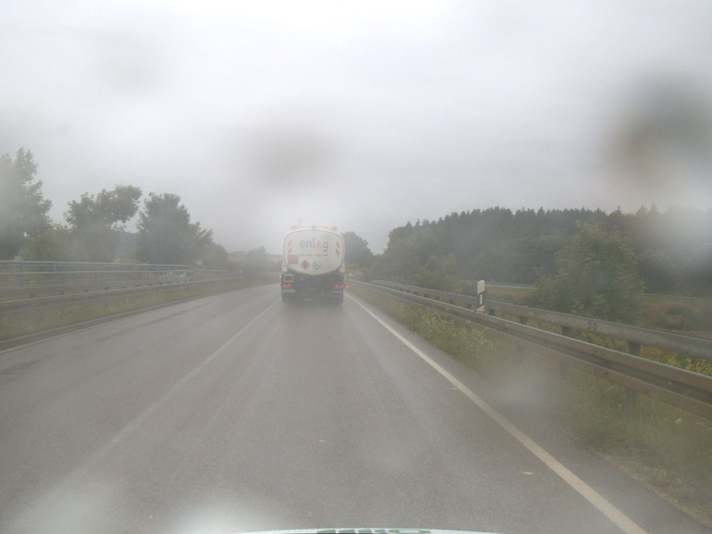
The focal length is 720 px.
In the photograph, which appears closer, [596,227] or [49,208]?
[596,227]

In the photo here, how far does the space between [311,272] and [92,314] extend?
400 inches

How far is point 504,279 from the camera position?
43.6 feet

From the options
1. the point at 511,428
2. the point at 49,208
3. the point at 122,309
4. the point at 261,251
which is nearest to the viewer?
the point at 511,428

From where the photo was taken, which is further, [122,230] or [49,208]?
[122,230]

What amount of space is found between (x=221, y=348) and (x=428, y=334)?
4.80 meters

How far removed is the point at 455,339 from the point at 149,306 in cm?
1418

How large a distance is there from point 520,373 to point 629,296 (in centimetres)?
1381

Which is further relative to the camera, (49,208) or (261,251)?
(49,208)

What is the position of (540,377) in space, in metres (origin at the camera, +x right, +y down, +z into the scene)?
(2.11, 1.20, 8.26)

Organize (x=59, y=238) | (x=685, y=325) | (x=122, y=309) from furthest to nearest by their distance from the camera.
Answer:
(x=59, y=238), (x=122, y=309), (x=685, y=325)

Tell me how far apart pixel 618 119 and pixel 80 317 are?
48.2 ft

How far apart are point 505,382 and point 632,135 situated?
419 centimetres

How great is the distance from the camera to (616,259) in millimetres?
23255

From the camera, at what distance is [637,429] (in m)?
5.97

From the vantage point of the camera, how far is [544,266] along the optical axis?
23.4m

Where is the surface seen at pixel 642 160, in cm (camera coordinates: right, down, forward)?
(237, -84, 601)

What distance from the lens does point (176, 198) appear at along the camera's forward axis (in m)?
60.3

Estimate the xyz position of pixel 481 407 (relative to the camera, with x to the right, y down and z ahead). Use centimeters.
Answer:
(134, 144, 777)

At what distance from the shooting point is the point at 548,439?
6.43 m

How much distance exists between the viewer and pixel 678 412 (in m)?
5.74

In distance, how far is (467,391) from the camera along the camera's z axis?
893 centimetres

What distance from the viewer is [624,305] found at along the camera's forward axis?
2187cm
